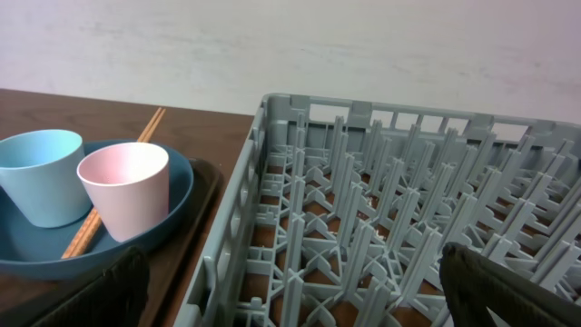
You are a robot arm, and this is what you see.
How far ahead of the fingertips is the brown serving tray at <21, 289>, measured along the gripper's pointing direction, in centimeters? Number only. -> 11.0
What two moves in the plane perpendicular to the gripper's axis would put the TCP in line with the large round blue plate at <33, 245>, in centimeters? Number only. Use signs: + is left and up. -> [25.1, -12.2]
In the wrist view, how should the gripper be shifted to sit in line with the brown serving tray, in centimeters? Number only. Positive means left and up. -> [23.0, -13.3]
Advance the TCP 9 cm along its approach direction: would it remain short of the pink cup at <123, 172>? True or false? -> True
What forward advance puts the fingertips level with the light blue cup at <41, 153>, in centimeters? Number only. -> 20.6
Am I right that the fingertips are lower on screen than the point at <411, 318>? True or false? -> False
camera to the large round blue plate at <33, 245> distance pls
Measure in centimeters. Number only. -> 28.6
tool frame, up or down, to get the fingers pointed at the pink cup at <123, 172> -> down
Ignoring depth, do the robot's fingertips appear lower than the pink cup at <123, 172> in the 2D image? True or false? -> True
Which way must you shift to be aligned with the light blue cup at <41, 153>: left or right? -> left
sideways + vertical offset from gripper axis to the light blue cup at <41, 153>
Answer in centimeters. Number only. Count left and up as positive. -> [25.8, -4.7]
